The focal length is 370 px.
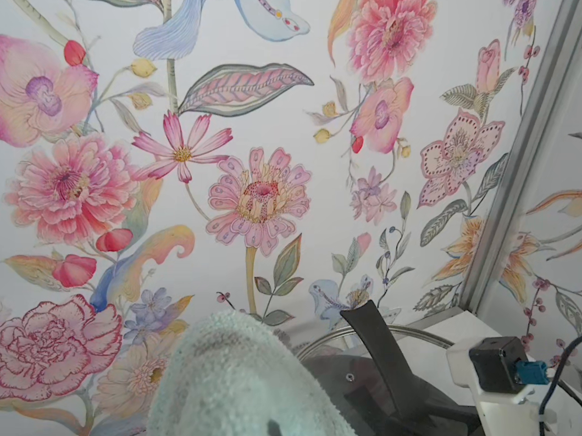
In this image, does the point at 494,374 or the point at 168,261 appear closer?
the point at 494,374

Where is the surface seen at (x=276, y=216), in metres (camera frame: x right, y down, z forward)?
(-0.022, -0.001, 0.500)

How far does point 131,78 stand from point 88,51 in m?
0.04

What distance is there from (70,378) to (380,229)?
0.49 m

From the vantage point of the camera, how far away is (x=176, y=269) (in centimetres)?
45.0

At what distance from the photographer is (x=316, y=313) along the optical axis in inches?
24.59

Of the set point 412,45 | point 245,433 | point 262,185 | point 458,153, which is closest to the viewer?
point 245,433

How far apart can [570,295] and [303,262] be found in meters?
0.47

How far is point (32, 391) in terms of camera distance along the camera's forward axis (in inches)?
15.92

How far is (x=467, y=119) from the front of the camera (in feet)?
2.00

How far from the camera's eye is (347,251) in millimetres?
603

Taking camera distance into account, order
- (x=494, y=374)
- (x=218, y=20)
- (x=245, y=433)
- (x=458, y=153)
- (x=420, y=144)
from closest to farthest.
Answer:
(x=245, y=433) → (x=494, y=374) → (x=218, y=20) → (x=420, y=144) → (x=458, y=153)

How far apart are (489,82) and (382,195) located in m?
0.22

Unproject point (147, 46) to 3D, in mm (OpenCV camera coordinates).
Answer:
(-135, -148, 338)

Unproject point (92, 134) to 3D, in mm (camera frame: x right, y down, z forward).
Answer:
(-190, -75, 340)

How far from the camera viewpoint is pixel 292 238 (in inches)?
20.89

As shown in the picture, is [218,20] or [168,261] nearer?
[218,20]

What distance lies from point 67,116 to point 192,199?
0.491ft

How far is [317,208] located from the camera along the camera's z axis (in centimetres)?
53.2

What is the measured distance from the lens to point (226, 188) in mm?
442

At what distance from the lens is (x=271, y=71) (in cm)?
41.4

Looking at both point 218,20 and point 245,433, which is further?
point 218,20

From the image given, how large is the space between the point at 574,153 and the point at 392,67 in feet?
1.18
